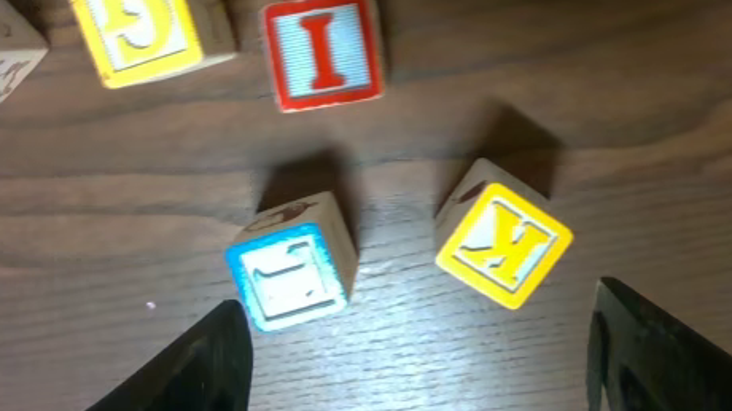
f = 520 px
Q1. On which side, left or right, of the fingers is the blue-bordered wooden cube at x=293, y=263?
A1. left

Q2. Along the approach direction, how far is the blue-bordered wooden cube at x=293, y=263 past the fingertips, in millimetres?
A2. 54 mm

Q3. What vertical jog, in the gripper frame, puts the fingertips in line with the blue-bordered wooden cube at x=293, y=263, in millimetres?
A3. 25 mm down

